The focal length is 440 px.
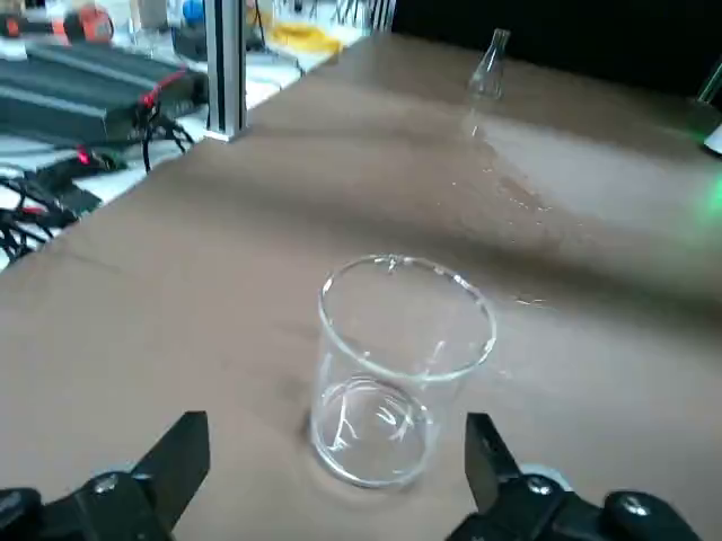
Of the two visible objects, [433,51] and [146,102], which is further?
[433,51]

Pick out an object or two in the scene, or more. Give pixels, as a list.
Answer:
- beaker (399, 367)

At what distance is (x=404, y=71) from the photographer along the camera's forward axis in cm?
114.8

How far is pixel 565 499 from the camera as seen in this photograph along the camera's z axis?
0.304 ft

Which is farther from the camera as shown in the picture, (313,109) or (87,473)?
(313,109)

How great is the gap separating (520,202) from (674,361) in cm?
29.7

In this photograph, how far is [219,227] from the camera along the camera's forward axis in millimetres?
465

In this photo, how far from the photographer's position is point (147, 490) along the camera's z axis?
105 mm

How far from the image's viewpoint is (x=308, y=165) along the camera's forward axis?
0.62m

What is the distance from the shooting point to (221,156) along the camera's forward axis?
1.951ft

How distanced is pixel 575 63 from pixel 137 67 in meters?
1.45

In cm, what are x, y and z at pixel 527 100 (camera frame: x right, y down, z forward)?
(41.6, -44.6, 110.2)

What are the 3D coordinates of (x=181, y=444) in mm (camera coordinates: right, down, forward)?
(-50, 46, 120)

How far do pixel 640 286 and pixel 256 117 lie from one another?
613 millimetres

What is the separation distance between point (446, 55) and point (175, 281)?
1321 mm

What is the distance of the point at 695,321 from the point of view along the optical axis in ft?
1.53

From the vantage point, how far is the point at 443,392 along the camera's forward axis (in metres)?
0.28

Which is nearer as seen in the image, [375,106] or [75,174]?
[75,174]
